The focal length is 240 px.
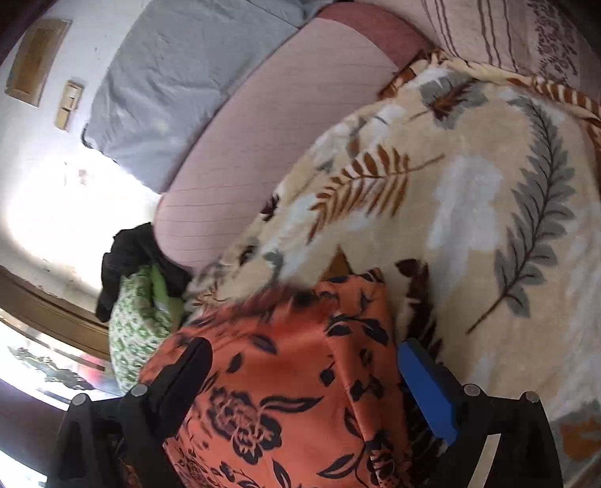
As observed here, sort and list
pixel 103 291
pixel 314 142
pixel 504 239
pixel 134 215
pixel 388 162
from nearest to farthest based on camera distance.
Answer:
pixel 504 239 → pixel 388 162 → pixel 314 142 → pixel 103 291 → pixel 134 215

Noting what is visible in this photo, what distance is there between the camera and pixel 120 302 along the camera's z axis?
20.80 inches

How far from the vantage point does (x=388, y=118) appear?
30.0cm

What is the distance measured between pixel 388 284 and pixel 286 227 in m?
0.205

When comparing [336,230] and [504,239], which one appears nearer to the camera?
[504,239]

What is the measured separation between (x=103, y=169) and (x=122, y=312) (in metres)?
0.458

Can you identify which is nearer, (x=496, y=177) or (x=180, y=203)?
(x=496, y=177)

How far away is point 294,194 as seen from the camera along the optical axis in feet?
1.279

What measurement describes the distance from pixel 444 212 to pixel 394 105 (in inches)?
8.24

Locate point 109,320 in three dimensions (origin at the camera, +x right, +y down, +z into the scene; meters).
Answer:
(-0.619, 0.225, 0.574)

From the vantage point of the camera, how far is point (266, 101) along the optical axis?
373mm

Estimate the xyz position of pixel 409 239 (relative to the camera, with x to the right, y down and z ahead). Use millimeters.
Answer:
(101, -6, 212)

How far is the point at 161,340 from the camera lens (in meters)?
0.488

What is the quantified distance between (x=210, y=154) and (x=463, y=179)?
42.9cm

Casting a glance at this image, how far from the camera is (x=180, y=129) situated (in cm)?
45.4

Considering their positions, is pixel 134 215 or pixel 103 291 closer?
pixel 103 291

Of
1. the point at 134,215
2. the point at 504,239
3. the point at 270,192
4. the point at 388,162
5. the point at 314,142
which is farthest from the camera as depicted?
the point at 134,215

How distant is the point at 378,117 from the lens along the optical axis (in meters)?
0.314

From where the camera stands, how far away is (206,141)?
1.459 ft

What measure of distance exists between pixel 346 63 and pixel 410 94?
0.115 metres

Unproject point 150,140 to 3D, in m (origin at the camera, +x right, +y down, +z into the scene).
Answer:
(-0.353, -0.256, 0.460)

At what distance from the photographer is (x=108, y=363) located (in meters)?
0.875

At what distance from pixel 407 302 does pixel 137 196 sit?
2.657 feet
